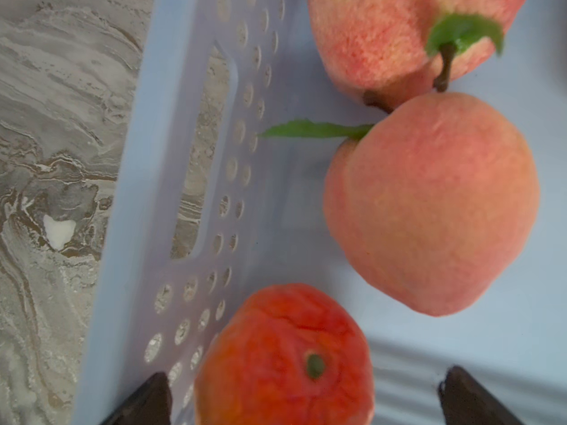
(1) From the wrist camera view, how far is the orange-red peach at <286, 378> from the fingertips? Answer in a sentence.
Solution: The distance separating the orange-red peach at <286, 378> from the fingertips is 0.010 m.
